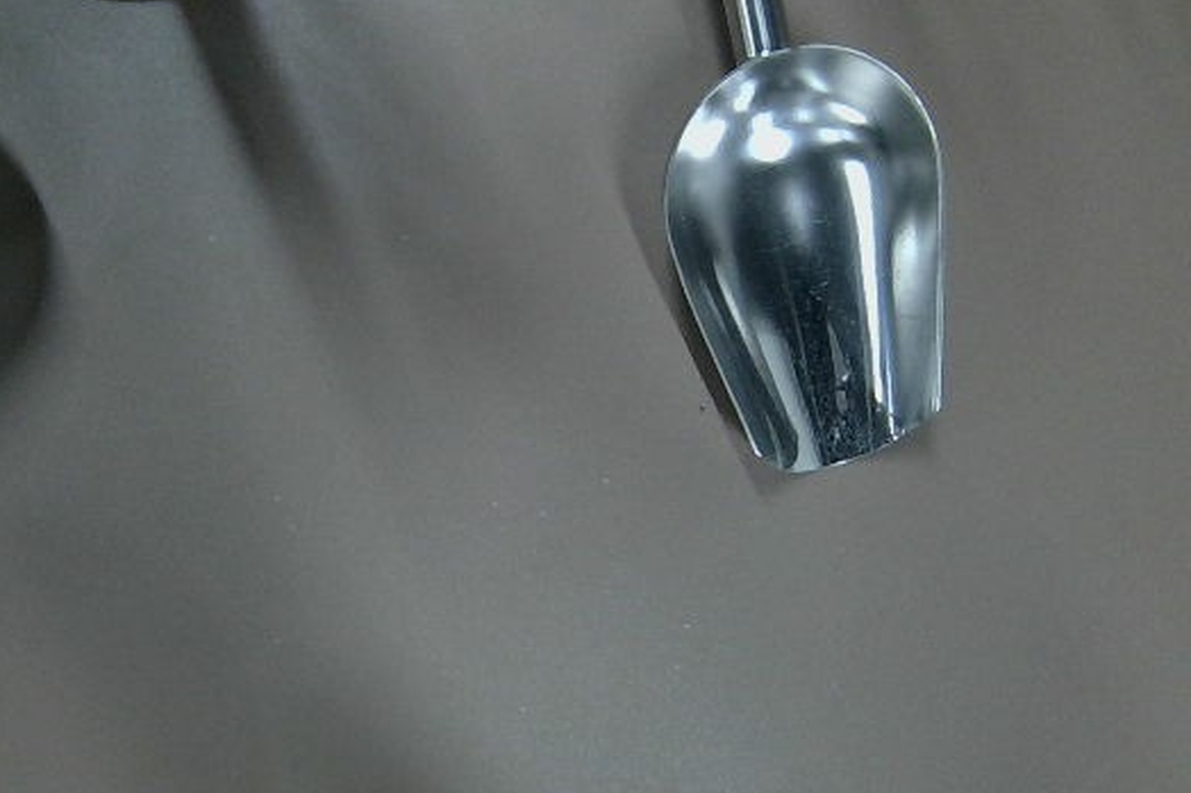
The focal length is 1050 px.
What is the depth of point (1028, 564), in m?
0.40
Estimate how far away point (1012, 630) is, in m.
0.40
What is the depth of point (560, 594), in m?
0.40
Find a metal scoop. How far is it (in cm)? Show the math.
Position in the image: (805, 223)
Edges: (800, 49), (808, 469)
Span in pixels = √((808 - 800)² + (469 - 49)²) = 420 px
True span ≈ 14.5 cm
Depth = focal length × true span / span in pixels = 1050 × 14.5 / 420 = 36.2 cm
